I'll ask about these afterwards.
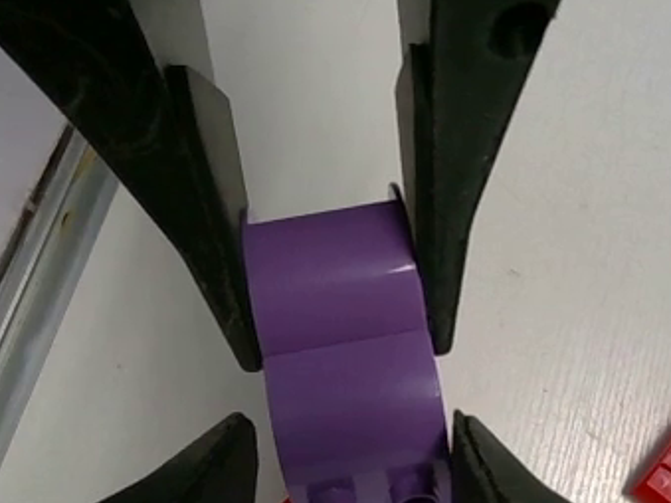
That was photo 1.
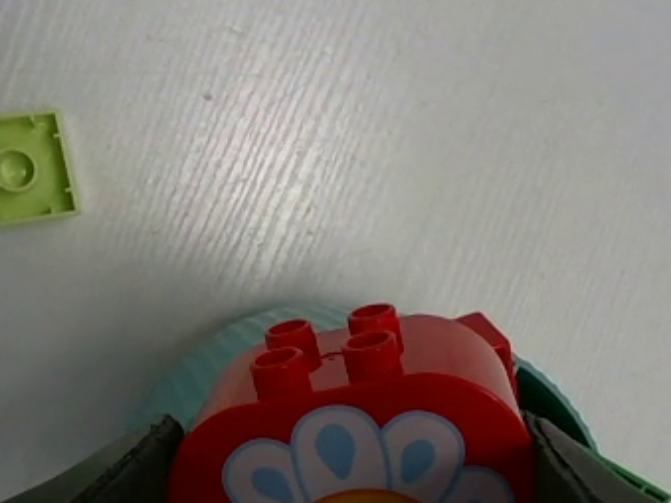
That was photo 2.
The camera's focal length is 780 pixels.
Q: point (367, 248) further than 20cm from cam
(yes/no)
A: yes
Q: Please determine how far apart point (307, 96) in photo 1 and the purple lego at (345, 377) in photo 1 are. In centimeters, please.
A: about 28.9cm
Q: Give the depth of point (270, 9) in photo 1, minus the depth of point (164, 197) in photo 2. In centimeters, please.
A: 16.4cm
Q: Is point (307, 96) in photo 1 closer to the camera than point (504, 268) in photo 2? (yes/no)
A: no
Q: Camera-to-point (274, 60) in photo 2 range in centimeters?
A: about 28.1cm
